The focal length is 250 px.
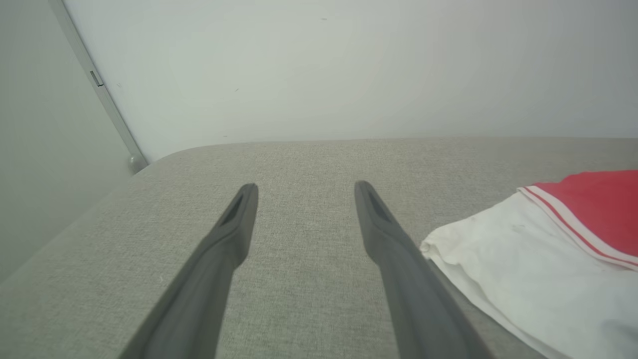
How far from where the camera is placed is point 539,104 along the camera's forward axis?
45.5cm

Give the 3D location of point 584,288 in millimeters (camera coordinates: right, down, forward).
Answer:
(169, 73, 142)

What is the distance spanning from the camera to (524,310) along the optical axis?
0.137 metres

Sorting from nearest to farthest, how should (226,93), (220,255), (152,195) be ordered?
(220,255), (152,195), (226,93)

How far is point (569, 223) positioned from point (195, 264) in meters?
0.264

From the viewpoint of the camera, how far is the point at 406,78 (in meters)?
0.470

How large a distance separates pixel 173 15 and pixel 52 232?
1.670 feet

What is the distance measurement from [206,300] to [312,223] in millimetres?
157

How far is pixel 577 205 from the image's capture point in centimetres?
19.3

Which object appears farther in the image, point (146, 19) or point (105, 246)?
point (146, 19)

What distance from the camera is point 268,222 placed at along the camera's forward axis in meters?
0.224

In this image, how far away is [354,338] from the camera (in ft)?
0.453

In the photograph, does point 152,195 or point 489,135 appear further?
point 489,135

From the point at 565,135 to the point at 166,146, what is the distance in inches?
37.04

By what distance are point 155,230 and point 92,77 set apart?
55.5 cm

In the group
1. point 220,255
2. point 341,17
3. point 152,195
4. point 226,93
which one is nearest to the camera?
point 220,255

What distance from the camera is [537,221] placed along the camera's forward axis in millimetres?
189

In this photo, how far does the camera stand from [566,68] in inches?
16.35

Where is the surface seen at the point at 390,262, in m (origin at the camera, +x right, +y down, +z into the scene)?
(0.021, 0.026, 0.070)

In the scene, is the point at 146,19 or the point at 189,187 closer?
the point at 189,187

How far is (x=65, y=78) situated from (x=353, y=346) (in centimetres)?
72.6

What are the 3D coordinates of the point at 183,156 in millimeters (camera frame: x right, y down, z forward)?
(-215, -26, 390)

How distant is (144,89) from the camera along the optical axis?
0.572 m
